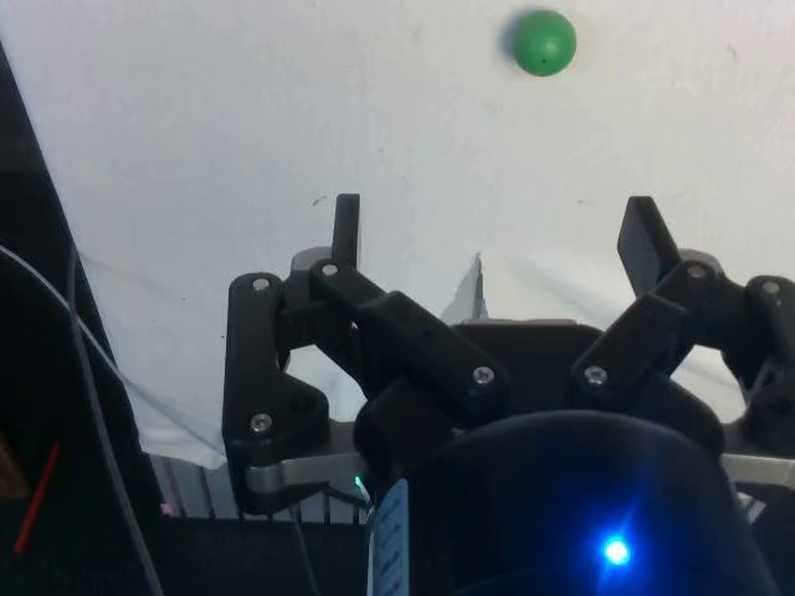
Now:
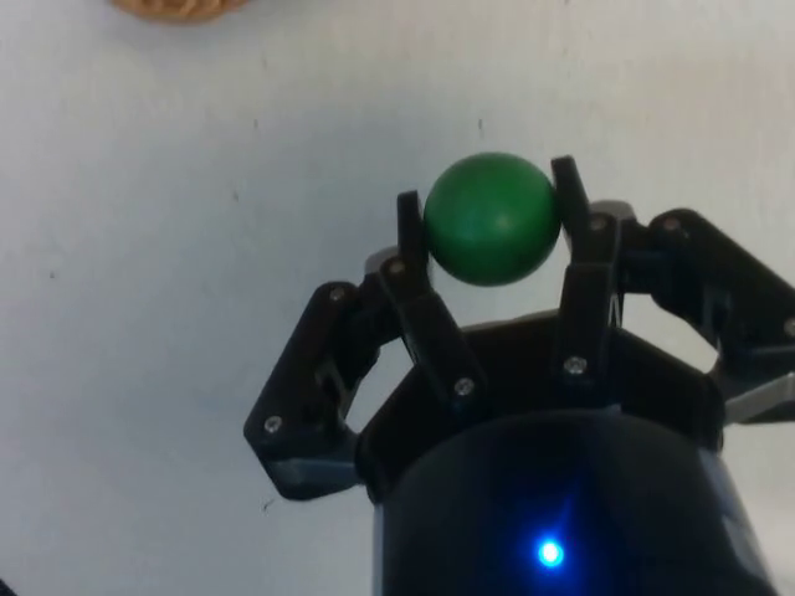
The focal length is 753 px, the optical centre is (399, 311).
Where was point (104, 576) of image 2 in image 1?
[157, 240]
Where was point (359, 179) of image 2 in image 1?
out of view
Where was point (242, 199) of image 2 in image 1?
out of view
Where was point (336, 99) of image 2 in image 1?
out of view
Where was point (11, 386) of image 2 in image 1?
[155, 34]
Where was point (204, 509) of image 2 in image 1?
[264, 195]
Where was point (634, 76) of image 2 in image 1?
out of view
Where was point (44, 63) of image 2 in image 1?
out of view
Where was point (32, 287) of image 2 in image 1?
out of view
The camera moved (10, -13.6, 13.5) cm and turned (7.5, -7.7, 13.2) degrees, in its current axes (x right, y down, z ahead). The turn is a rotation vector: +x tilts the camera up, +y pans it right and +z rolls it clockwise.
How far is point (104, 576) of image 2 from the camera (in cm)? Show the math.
Match in image 1: (157, 240)
Lens distortion: small
Corrected for the turn = (157, 240) rotated by (-7.5, 7.7, -13.2) degrees = (266, 383)
Disparity in y = 383 - 576 = -193 px
Pixels from centre = 383 - 311 = 72 px
Depth = (focal length * move down - pixels from centre * move ahead) / disparity = (753 * (-13.6) - 72 * 13.5) / (-193) = (-10240.8 - 972) / (-193) = -11212.8 / (-193) = 58.1 cm
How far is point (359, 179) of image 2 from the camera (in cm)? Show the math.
Match in image 1: out of view, so can't triangulate
Depth by eye ~ 37.9 cm
